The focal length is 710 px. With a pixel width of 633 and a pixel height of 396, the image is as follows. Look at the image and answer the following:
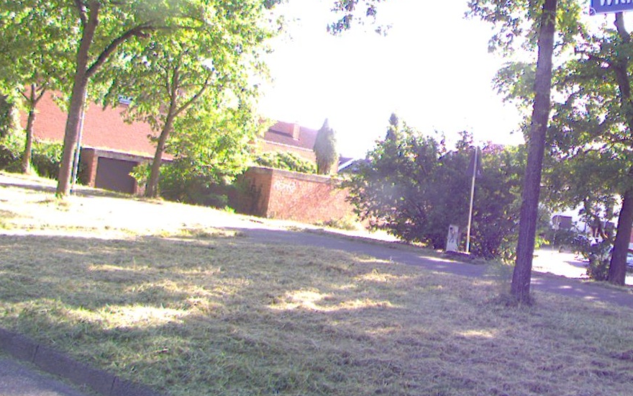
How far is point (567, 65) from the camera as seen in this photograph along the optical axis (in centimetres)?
2408

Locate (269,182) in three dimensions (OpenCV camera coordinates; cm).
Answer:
(-189, -63, 3202)

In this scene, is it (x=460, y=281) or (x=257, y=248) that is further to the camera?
(x=257, y=248)

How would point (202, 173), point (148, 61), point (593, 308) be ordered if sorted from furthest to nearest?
point (202, 173) → point (148, 61) → point (593, 308)

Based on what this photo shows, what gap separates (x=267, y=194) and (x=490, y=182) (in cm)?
1219

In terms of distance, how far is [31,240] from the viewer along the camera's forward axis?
474 inches

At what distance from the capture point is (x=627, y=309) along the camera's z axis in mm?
11422

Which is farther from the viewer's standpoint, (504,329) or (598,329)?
(598,329)

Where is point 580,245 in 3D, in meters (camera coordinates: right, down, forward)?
(8.38, 1.47, 21.52)

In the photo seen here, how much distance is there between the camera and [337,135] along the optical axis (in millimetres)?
42373

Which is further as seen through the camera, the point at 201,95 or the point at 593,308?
the point at 201,95

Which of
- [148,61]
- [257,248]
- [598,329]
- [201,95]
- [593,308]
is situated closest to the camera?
[598,329]

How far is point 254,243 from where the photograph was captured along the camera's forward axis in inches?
679

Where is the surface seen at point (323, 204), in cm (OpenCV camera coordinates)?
(43, 29, 3423)

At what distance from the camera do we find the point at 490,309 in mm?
9304

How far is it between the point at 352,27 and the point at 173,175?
23965mm

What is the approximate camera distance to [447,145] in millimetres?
23883

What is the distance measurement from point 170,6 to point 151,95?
14.8m

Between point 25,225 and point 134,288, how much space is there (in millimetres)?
7346

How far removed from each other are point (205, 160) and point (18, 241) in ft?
72.8

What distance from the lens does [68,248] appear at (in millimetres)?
11346

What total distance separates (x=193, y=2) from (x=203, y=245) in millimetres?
7096

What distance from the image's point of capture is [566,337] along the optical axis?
25.1 ft
